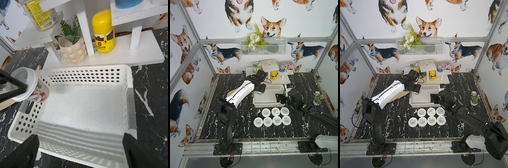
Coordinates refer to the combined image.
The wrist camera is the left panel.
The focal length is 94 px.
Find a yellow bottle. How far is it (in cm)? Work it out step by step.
Pixel: (103, 30)
Edges: (93, 32), (114, 29)
Span in the image = sqrt((114 - 93)^2 + (32 - 29)^2) = 21 px
Actual span ≈ 6.8 cm
Depth = focal length * actual span / span in the image = 94 * 6.8 / 21 = 30.4 cm
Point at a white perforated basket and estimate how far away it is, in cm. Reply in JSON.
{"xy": [81, 105], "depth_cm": 30.9}
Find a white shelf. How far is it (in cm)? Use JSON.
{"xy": [125, 56], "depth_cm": 33.7}
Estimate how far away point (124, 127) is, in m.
0.23
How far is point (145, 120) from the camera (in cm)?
23.8
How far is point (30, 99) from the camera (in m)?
0.23
